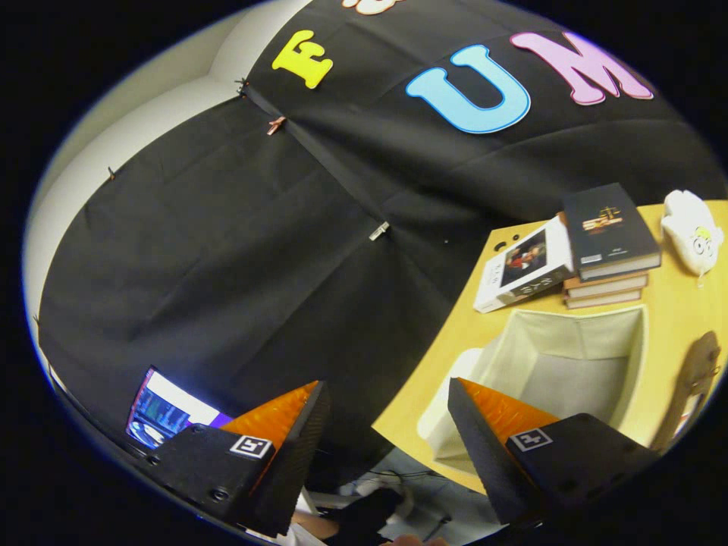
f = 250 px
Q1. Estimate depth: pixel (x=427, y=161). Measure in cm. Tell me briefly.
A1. Approximately 77 centimeters.

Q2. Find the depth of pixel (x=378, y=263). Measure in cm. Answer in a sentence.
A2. It's about 106 centimeters away.

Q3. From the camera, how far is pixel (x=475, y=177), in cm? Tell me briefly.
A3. 72 centimeters from the camera.

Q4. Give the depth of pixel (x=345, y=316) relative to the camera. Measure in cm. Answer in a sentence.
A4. I'd say 95 centimeters.

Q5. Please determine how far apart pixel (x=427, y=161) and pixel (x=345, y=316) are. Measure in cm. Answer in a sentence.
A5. My estimate is 73 centimeters.

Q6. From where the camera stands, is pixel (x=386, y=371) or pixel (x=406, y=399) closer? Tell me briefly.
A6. Pixel (x=406, y=399), I think.

